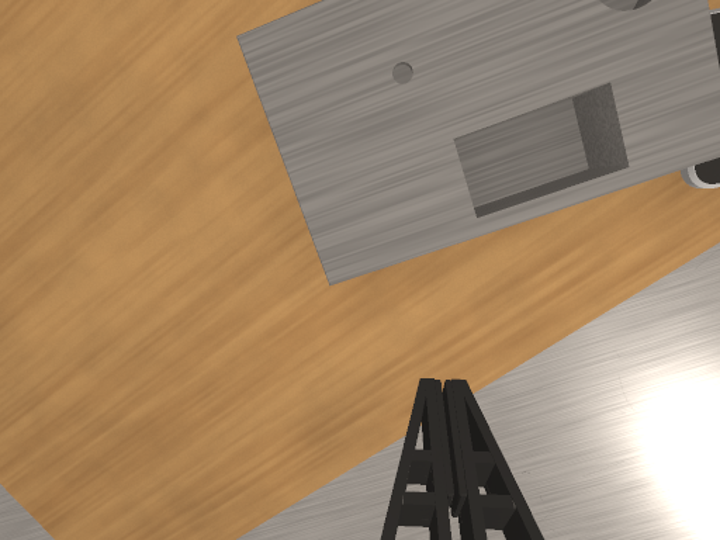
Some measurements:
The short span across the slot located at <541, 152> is 3.1 centimeters.
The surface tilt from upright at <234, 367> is 90°.
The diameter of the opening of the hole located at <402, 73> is 0.7 centimeters.
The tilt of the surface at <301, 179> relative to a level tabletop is 0°.
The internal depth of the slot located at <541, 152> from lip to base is 3.2 centimeters.
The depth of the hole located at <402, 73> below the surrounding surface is 0.4 centimeters.
